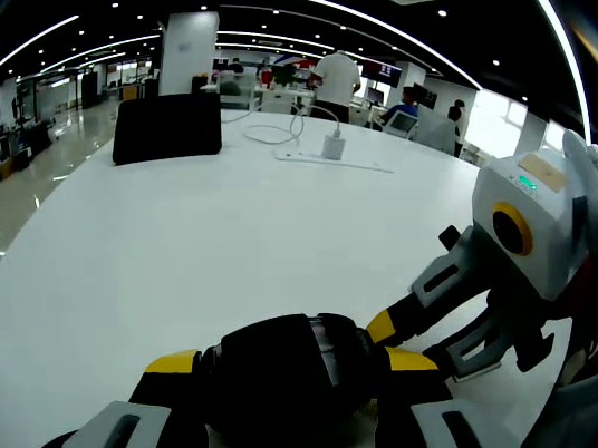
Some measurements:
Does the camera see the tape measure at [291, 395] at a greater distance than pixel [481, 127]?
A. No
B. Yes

A. No

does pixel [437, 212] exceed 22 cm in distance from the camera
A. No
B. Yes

B. Yes

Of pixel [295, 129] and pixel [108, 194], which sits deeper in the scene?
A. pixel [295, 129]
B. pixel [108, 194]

A. pixel [295, 129]

